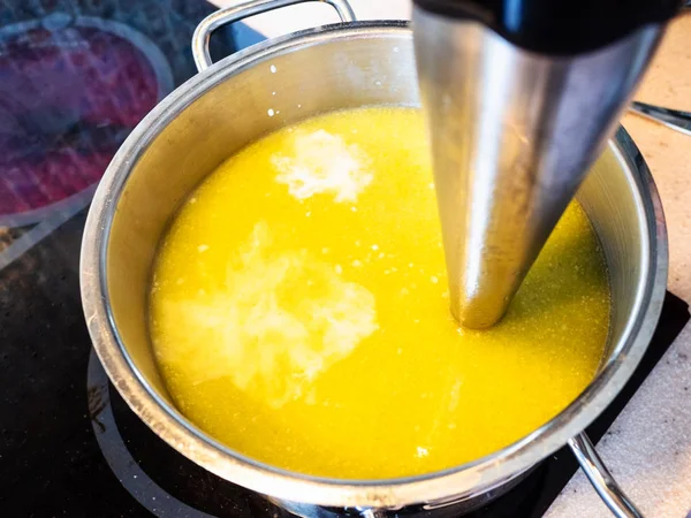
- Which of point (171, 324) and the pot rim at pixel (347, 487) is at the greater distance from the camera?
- Point (171, 324)
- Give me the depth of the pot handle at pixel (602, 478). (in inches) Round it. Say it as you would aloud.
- Seventeen inches
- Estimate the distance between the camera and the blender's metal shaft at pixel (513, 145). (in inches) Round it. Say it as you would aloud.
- Thirteen inches
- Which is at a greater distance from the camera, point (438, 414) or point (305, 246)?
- Point (305, 246)
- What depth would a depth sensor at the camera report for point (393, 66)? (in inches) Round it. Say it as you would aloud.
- Twenty-four inches
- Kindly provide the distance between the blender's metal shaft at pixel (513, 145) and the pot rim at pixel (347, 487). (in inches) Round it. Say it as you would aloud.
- Six inches
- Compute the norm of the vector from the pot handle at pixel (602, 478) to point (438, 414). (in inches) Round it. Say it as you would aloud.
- Four inches
